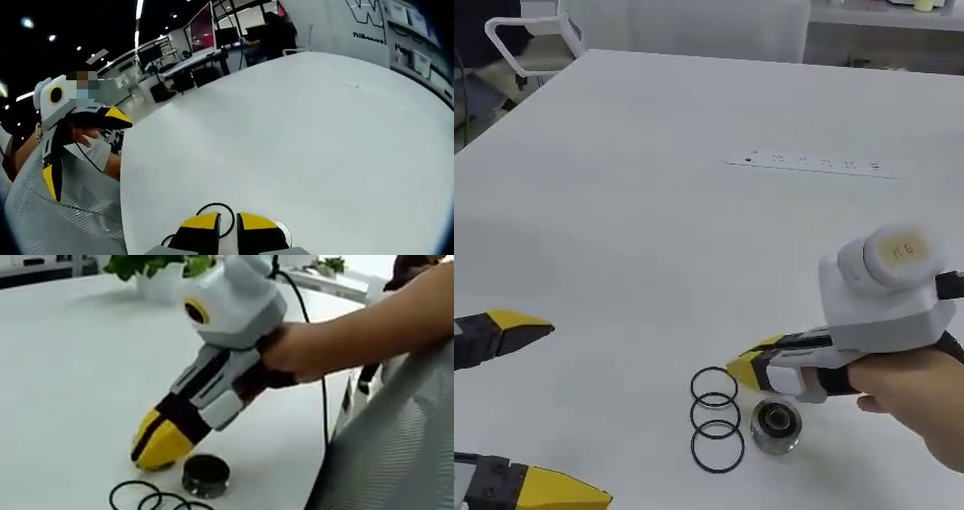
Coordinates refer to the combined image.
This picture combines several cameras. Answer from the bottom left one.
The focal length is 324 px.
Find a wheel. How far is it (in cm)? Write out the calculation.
Location: (205, 472)
Endpoints: (184, 469), (227, 482)
Size in pixels = √((227 − 184)² + (482 − 469)²) = 45 px
Real size ≈ 3.9 cm
Distance = focal length × real size ÷ size in pixels = 324 × 3.9 ÷ 45 = 28.1 cm
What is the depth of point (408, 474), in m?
0.197
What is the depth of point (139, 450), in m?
0.276
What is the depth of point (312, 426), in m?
0.395
